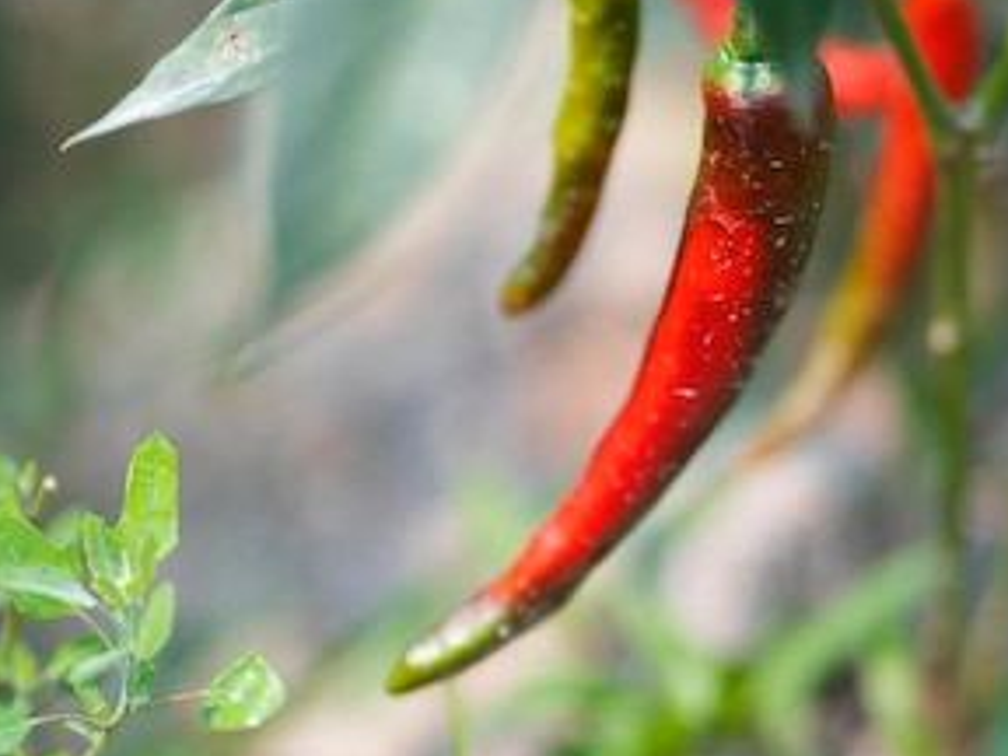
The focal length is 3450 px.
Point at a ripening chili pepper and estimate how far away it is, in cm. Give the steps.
Pixel: (684, 344)
Opposite edges: (411, 687), (824, 71)
Span in the image = √((824 − 411)² + (687 − 71)²) = 742 px
Real span ≈ 7.9 cm
Depth = focal length × real span ÷ span in the image = 3450 × 7.9 ÷ 742 = 36.7 cm
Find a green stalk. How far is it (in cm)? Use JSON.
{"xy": [946, 358], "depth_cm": 43.3}
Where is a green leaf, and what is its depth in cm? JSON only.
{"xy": [390, 61], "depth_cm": 31.0}
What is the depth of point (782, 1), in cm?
31.6
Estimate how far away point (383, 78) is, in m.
0.310
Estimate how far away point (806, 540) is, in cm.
53.5
